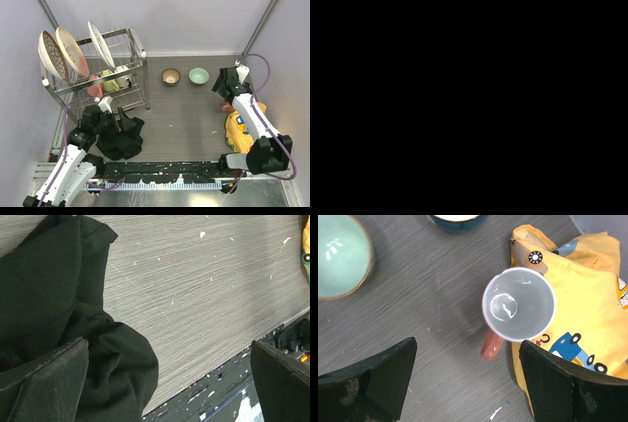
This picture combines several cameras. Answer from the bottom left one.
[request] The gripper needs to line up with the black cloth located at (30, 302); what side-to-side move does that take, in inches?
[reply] 3.7in to the left
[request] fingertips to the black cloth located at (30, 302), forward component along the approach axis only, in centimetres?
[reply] ~4.2cm
